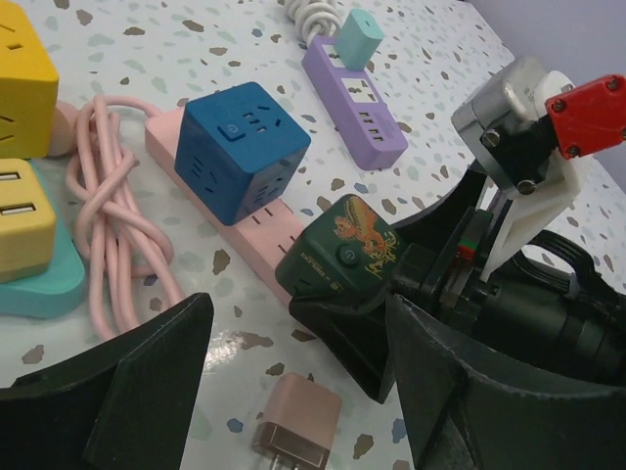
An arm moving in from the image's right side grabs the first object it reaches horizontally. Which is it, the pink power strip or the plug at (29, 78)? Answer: the pink power strip
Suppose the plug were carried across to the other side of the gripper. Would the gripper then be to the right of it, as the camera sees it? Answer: no
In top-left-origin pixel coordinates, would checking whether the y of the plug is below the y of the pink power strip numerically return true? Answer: yes
